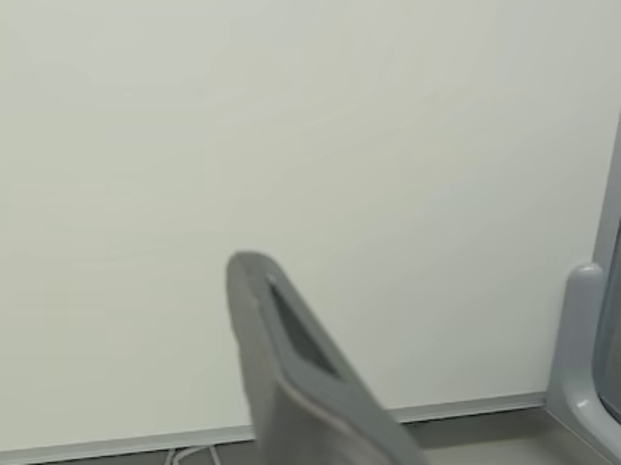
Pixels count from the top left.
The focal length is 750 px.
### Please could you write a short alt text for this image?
Grey robot gripper finger in front of a blank off-white panel.

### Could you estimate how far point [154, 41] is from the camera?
66.8 cm.

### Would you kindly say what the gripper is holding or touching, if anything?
The gripper doesn't appear to be holding anything.

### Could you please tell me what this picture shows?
A grey gripper finger is in front of a large, plain off-white panel, with a grey strip along the panel's lower edge, thin pale cable-like loops at the bottom and a rounded grey frame-like part on the right.

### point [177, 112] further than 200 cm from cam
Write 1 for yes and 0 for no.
0

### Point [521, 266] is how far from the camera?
90.5 cm.

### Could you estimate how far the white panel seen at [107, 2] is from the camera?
64.0 cm.

